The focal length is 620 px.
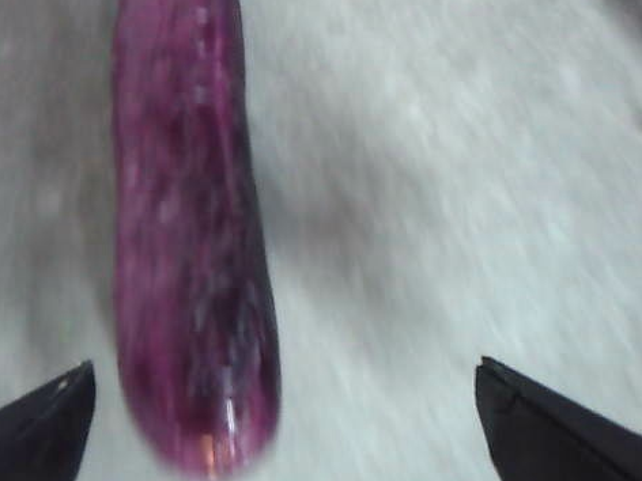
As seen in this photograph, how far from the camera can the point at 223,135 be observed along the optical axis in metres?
0.155

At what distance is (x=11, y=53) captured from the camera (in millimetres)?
175

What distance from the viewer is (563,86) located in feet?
0.656

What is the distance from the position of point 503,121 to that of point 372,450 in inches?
4.26

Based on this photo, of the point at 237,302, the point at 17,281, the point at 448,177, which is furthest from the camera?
the point at 448,177

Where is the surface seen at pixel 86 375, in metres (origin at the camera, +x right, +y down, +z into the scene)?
(-0.047, 0.027, 0.122)

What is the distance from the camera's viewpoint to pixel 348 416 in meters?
0.183

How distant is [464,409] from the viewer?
0.618ft

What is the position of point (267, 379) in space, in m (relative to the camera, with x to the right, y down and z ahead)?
(-0.013, 0.034, 0.150)

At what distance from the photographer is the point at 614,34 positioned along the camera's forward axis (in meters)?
0.203

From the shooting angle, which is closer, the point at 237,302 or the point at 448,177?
the point at 237,302

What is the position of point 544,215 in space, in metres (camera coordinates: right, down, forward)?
(0.069, -0.008, 0.196)

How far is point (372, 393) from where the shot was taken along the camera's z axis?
0.605 ft

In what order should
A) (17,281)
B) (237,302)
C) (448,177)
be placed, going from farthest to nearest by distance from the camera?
1. (448,177)
2. (17,281)
3. (237,302)

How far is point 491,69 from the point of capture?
19.7cm

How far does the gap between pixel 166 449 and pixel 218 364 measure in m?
0.023

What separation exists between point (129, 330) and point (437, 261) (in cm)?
9.4

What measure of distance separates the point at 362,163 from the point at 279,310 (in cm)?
5.1

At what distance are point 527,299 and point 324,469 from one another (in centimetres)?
8.0

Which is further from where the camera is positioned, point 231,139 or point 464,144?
point 464,144

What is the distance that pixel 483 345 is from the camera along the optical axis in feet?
0.625

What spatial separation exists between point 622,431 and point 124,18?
143mm
